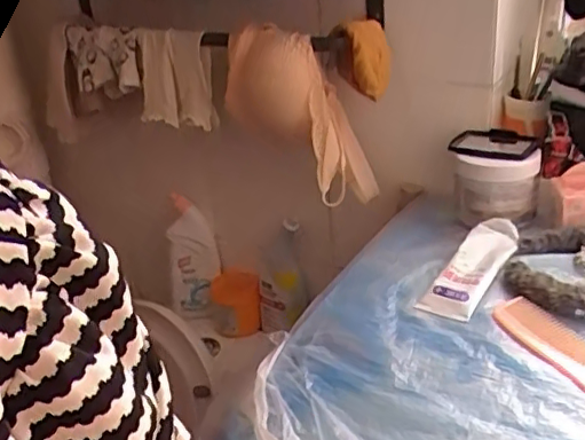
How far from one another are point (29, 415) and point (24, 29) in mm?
1113

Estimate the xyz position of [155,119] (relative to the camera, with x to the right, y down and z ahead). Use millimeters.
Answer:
(-221, -161, 1039)

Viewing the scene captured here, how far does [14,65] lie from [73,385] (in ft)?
3.662

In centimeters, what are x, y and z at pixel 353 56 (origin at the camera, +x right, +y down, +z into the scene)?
(7.7, -20.7, 82.0)

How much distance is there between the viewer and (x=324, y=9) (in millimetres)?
850

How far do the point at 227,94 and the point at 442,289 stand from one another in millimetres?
435

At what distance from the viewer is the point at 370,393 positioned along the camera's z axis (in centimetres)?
58.1

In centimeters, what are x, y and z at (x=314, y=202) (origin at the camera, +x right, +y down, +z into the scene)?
(3.3, -2.7, 99.0)

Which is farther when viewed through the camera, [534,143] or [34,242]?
[534,143]

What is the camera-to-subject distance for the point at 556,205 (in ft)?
2.644

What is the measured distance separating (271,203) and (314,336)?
0.418 m

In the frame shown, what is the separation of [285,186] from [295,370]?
16.47 inches

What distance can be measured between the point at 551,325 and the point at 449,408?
14.0 cm

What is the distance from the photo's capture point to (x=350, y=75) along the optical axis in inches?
33.57

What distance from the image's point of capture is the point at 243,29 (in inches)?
34.55

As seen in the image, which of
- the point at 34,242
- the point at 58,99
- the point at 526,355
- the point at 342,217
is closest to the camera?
the point at 34,242

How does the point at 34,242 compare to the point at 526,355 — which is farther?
the point at 526,355

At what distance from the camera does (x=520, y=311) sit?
2.095 feet

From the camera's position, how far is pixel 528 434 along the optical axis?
0.523 metres

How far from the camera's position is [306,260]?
110.5 cm

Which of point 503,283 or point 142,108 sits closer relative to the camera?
point 503,283

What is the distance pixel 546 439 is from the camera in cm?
51.6

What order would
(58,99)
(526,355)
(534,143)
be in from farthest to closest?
(58,99) → (534,143) → (526,355)
